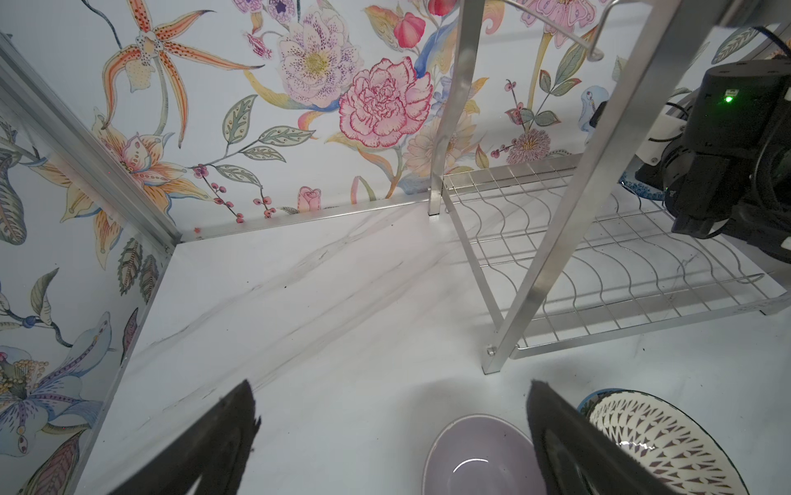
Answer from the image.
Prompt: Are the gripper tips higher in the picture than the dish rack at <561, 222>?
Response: no

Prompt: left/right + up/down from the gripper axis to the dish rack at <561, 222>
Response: right by 3.9 inches, up by 1.0 inches

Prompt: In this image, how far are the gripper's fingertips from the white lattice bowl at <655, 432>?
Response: approx. 13.0 inches

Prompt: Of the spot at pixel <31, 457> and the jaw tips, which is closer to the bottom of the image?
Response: the spot at pixel <31, 457>

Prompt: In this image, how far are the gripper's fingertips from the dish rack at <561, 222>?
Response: approx. 5.2 inches

